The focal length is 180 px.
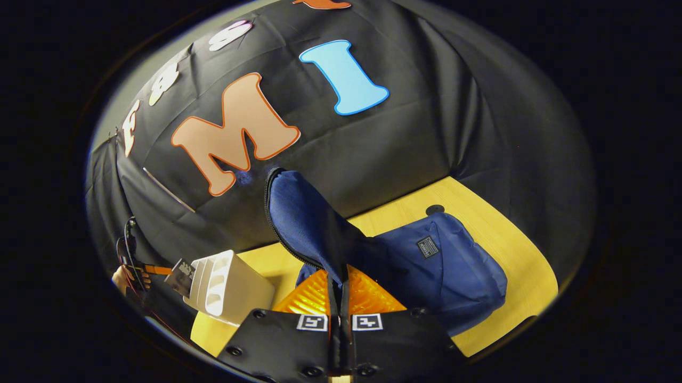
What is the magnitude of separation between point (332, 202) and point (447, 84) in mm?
604

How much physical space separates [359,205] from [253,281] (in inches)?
16.92

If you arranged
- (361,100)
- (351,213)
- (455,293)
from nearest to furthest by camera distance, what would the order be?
1. (455,293)
2. (361,100)
3. (351,213)

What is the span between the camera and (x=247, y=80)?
0.308 meters

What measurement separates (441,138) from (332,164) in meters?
0.373

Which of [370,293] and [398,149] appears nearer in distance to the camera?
[370,293]

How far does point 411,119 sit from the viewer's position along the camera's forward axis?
1.376 ft

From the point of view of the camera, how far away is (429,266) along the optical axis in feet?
0.799

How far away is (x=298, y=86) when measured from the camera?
0.347m

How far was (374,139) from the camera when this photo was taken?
0.448 metres

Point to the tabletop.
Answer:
(511, 239)

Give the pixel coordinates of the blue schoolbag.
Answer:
(453,271)

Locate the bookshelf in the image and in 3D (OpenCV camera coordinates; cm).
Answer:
[229,287], at (-25.5, 23.7, 27.2)

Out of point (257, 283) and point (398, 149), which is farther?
point (398, 149)

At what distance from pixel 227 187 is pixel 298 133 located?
313 millimetres

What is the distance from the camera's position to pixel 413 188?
0.558 metres

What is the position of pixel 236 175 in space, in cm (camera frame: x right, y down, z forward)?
(-32.8, -7.2, 45.8)

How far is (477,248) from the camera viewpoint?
21.1 centimetres

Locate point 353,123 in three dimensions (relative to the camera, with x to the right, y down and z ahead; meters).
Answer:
(0.034, -0.221, 0.419)

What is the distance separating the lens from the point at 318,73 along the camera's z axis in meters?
0.330
